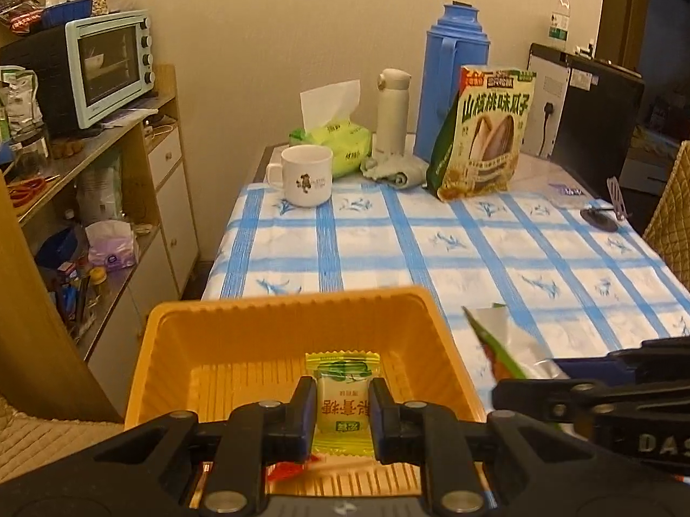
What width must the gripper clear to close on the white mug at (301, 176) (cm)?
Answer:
10.6
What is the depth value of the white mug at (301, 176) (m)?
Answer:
0.611
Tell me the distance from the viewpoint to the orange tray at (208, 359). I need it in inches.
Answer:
15.2
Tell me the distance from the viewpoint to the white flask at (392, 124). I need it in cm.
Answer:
82.7
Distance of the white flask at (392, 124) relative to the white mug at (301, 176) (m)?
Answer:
0.329
